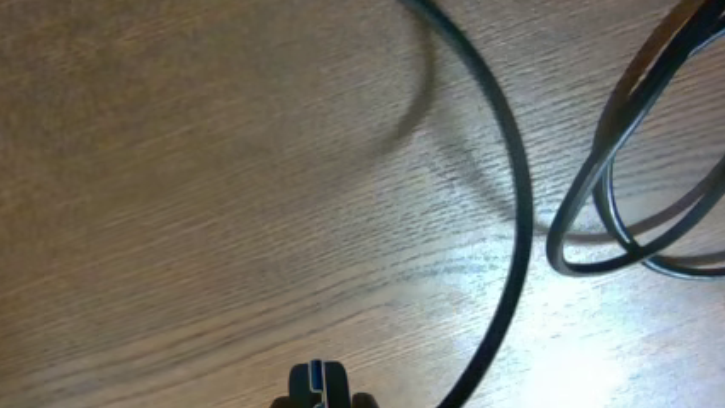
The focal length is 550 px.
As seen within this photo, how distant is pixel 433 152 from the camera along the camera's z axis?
21.4 centimetres

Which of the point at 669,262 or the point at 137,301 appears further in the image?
the point at 669,262

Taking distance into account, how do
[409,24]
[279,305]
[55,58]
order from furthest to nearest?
[279,305] → [409,24] → [55,58]

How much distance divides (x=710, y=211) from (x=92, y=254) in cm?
26.3

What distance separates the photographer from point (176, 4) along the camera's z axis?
6.76 inches

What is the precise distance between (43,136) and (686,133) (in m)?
0.245

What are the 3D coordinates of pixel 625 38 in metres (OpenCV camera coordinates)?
(0.095, -0.060, 0.213)

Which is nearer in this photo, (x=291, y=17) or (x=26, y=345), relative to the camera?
(x=291, y=17)

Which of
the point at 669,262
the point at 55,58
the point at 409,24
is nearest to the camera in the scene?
the point at 55,58

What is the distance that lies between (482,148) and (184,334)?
0.464 ft

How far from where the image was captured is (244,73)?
0.185 m

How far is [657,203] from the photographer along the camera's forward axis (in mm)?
250

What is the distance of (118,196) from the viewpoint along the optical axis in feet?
0.630

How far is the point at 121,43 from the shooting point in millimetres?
172

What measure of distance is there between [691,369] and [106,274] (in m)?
0.299

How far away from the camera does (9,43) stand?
0.164 m

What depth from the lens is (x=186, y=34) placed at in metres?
0.176

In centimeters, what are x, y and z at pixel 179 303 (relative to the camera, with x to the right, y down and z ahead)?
(-7.4, 4.0, 21.6)

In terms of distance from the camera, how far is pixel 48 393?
21.9 cm

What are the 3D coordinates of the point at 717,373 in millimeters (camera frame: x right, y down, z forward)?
(192, 93, 312)

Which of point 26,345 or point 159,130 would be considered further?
point 26,345

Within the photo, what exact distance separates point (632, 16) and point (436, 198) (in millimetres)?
94

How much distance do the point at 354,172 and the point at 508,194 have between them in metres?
0.065
